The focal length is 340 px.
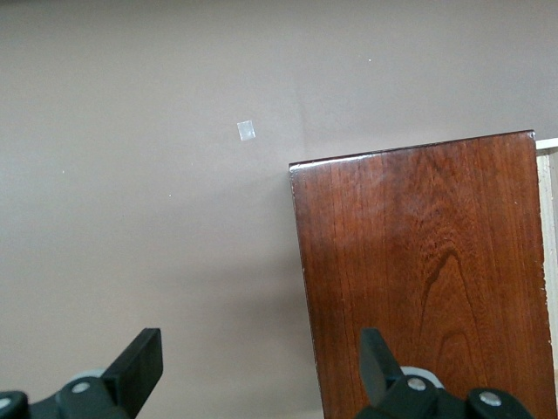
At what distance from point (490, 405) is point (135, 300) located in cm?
58.0

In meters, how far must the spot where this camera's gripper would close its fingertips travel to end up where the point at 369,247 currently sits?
0.22

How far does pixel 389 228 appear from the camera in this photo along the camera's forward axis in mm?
351

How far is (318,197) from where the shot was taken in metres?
0.35

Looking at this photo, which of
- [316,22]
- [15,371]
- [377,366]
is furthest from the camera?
[15,371]

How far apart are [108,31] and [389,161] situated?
0.49 m

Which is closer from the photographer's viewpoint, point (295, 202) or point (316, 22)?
point (295, 202)

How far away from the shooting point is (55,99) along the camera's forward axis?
1.797ft

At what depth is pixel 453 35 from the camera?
53.4 cm

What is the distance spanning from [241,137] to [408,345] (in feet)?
1.26

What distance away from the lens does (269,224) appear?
22.13 inches

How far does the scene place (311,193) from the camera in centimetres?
34.8

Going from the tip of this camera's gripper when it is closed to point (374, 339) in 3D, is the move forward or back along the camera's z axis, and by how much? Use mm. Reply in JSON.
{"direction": "back", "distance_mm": 28}

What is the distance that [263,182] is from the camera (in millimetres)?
556

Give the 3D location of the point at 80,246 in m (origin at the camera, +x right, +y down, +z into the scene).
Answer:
(-0.341, 0.056, 0.568)

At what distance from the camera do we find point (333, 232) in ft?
1.15

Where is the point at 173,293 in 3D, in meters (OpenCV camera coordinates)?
(-0.185, 0.137, 0.573)

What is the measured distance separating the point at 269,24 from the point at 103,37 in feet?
0.88

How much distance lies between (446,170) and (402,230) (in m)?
0.08

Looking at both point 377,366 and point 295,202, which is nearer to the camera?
point 377,366

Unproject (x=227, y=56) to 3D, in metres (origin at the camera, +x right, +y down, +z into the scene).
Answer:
(-0.086, -0.252, 0.540)

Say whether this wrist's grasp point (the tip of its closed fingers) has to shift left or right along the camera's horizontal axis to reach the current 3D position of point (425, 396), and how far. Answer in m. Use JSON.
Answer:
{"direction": "right", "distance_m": 0.053}

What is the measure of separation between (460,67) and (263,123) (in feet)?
1.08

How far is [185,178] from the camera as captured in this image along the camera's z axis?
1.827ft

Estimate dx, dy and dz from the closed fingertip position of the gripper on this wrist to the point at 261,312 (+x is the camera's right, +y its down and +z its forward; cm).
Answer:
(-2.3, 10.5, 40.9)

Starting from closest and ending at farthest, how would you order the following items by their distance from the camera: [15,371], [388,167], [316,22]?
[388,167]
[316,22]
[15,371]

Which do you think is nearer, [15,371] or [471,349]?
[471,349]
